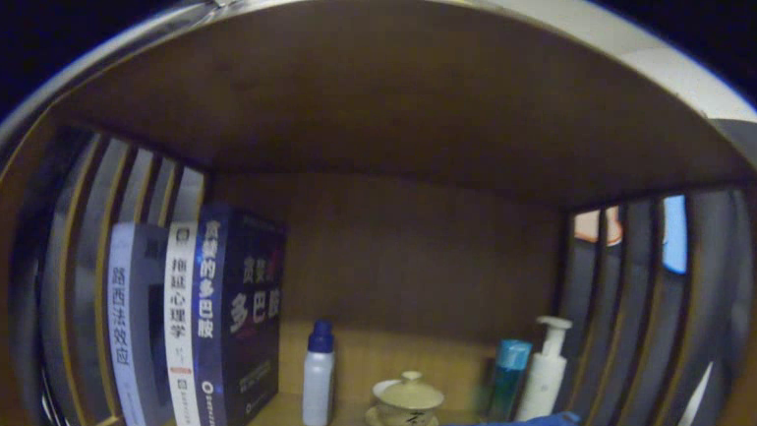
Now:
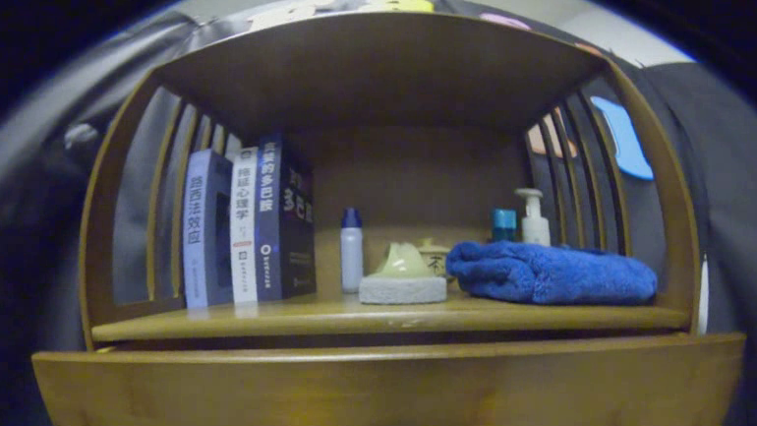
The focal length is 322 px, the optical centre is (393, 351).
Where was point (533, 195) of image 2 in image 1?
[558, 327]
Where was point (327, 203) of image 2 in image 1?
[300, 291]
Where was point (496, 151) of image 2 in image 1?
[530, 236]
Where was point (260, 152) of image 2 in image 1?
[200, 235]
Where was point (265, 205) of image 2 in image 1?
[204, 327]
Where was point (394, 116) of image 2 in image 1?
[408, 170]
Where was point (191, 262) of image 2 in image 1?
[123, 385]
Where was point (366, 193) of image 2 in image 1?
[349, 280]
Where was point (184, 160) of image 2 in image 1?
[105, 232]
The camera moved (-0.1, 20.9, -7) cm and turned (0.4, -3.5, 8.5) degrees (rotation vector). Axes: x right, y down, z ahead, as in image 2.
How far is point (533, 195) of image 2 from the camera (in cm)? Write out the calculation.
In image 1: (558, 327)
Lens distortion: too large to triangulate
Depth by eye ≈ 39.8 cm
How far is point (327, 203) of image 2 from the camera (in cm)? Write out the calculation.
In image 1: (300, 291)
Lens distortion: too large to triangulate
Depth by eye ≈ 48.5 cm
